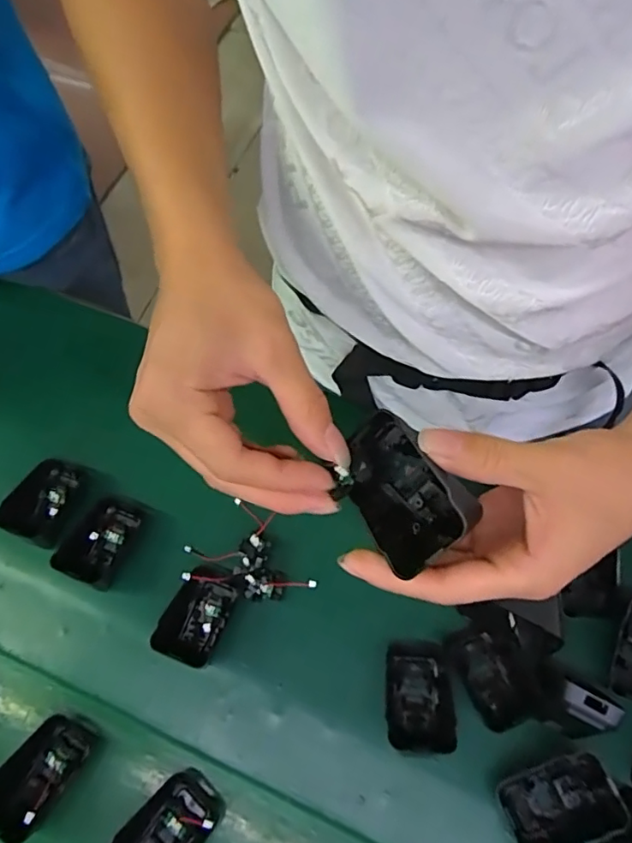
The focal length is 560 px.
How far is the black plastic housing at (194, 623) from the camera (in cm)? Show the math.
Edges: (220, 567), (174, 659)
Actual span ≈ 7.6 cm
Span in pixels = √((220 − 174)² + (659 − 567)²) = 103 px
Depth = focal length × actual span ÷ span in pixels = 560 × 7.6 ÷ 103 = 41.3 cm
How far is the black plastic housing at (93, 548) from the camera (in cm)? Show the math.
Edges: (125, 499), (75, 579)
Actual span ≈ 7.4 cm
Span in pixels = √((125 − 75)² + (579 − 499)²) = 94 px
Depth = focal length × actual span ÷ span in pixels = 560 × 7.4 ÷ 94 = 44.1 cm
